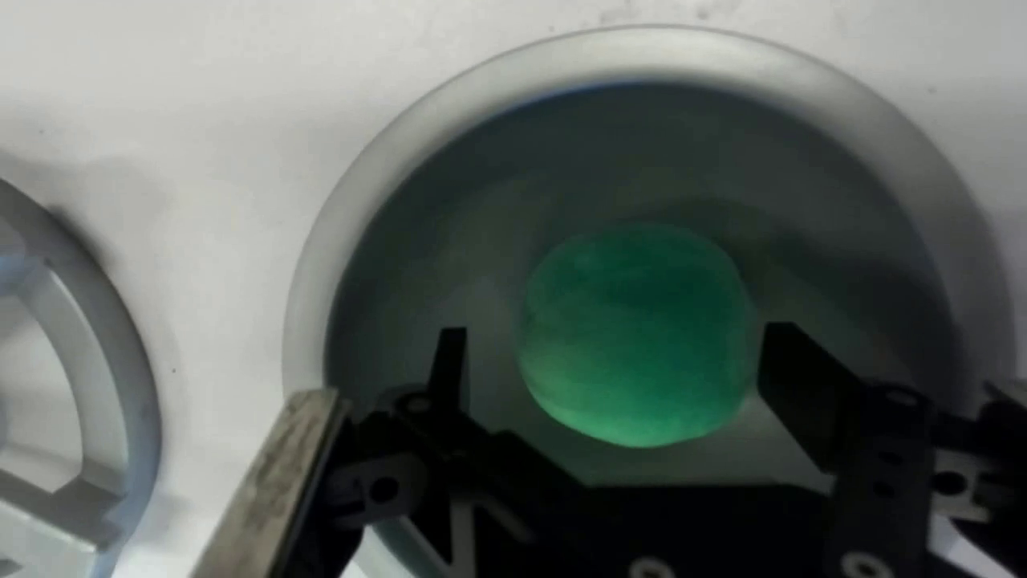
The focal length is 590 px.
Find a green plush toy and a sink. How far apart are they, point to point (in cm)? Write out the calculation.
Green plush toy: pixel (638, 333), depth ~ 13.2 cm
Sink: pixel (658, 51), depth ~ 12.9 cm
Offset in the image plane ~ 6.2 cm
Depth offset = 13.2 - 12.9 = 0.3 cm
Distance = sqrt(offset in the image plane**2 + depth offset**2) = sqrt(6.2**2 + 0.3**2) = 6.2 cm
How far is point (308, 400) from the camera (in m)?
0.115
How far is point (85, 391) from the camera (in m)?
0.150
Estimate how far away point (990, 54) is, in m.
0.126
